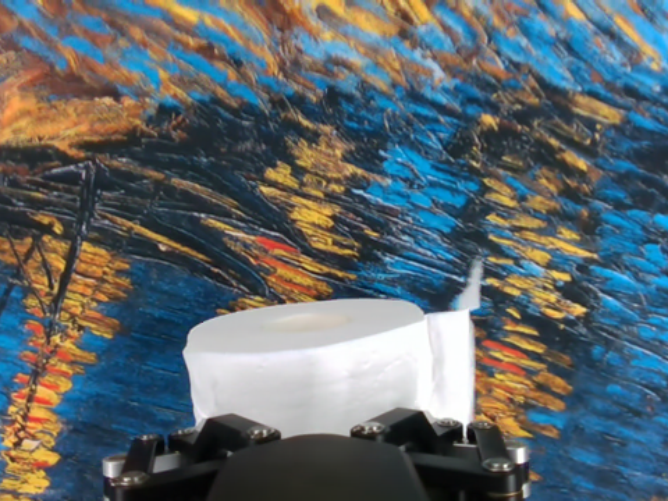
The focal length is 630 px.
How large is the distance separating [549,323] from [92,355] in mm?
261

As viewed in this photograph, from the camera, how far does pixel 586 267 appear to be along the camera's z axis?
1.230 ft

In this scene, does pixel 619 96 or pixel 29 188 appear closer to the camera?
pixel 29 188

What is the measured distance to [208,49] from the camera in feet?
1.165

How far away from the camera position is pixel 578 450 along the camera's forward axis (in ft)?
1.222

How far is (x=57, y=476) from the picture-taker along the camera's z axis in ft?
1.121

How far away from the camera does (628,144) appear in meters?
0.379

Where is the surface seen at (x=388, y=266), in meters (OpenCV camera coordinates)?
(0.032, 0.009, 0.363)

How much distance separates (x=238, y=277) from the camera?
1.162 ft

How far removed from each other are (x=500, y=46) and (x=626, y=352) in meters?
0.195

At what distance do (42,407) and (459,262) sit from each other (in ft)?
0.811

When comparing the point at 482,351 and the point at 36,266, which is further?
the point at 482,351

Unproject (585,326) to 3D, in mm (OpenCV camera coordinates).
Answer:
(148, 45, 374)

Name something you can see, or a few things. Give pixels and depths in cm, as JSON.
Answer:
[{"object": "roll", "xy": [322, 359], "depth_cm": 20.8}]

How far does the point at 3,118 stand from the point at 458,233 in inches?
10.33

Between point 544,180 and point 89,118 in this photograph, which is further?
point 544,180

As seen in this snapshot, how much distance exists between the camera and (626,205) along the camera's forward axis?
378mm

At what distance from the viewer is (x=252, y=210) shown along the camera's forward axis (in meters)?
0.356
